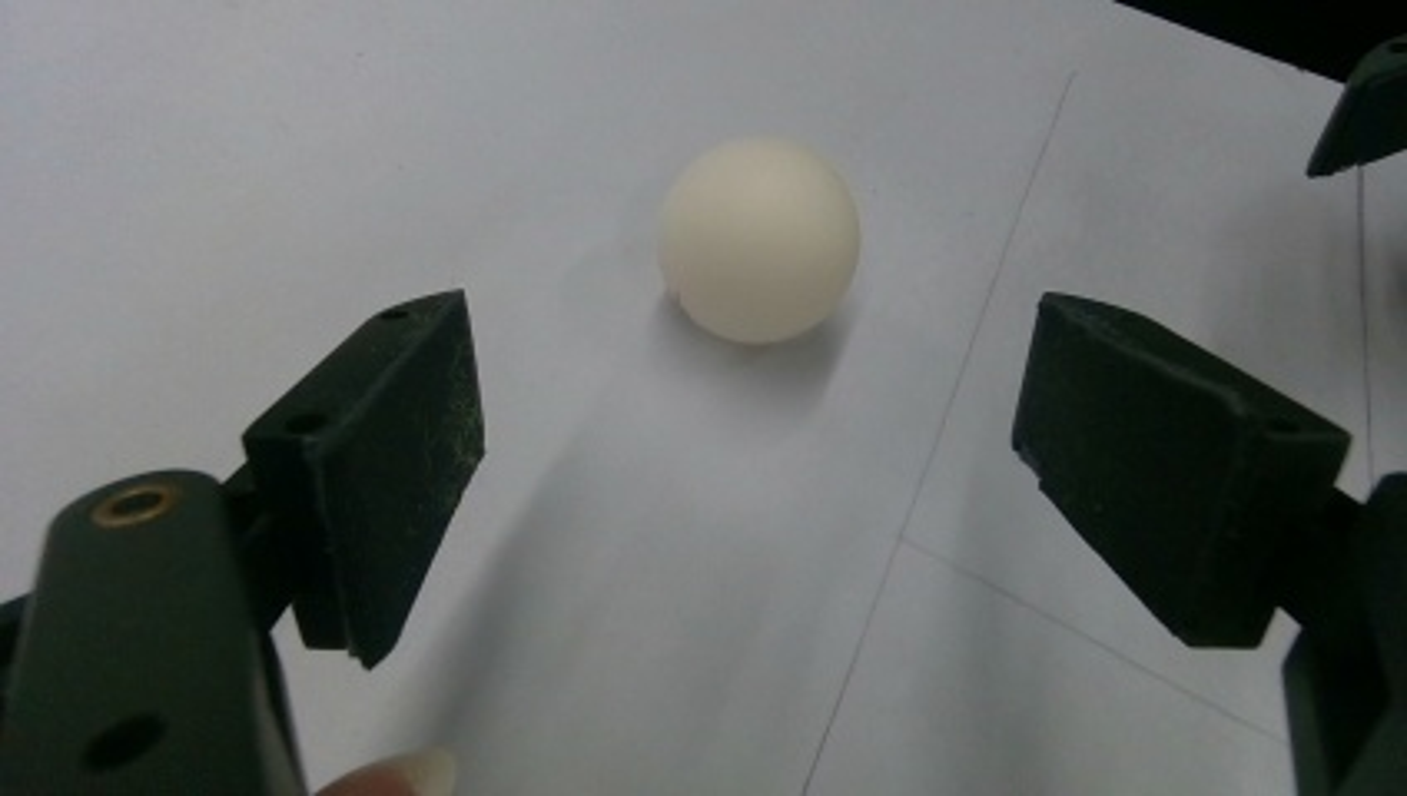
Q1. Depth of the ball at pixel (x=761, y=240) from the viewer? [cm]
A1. 12.6 cm

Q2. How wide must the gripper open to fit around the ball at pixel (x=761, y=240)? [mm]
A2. 38 mm

